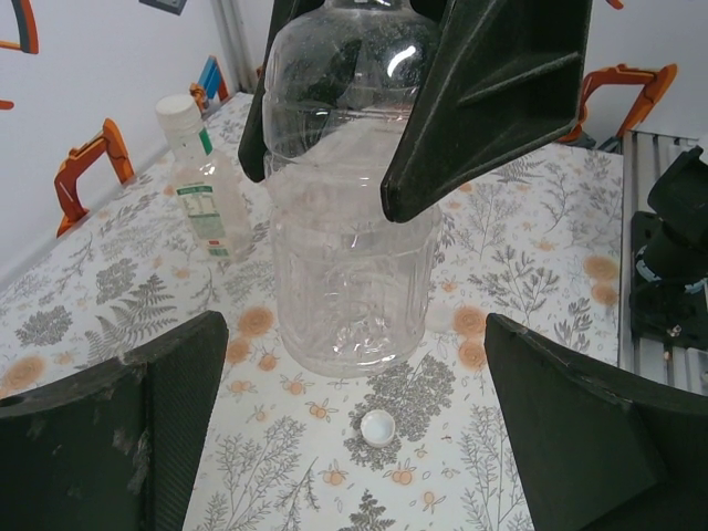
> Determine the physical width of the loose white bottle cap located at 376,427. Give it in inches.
Something like 1.3in.
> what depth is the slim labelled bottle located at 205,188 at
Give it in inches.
I'd estimate 18.6in.
